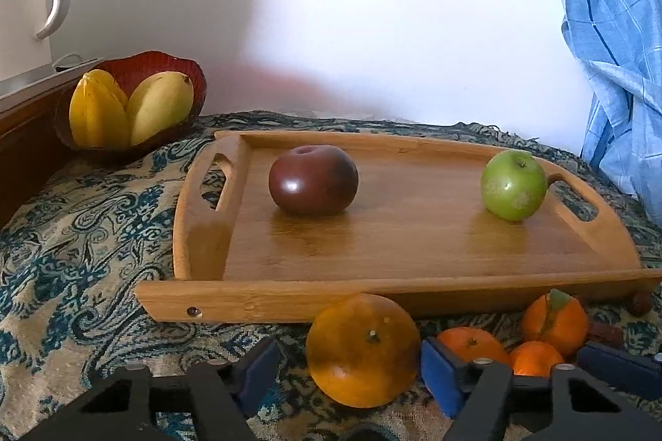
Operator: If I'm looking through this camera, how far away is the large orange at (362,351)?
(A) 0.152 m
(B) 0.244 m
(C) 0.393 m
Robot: (A)
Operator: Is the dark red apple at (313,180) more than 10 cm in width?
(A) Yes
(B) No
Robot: (B)
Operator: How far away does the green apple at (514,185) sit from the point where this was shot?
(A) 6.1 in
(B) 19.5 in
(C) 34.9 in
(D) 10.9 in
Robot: (D)
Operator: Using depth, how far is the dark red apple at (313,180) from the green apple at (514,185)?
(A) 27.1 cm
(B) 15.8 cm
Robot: (B)
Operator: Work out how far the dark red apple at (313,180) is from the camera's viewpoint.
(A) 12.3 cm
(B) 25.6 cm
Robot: (B)
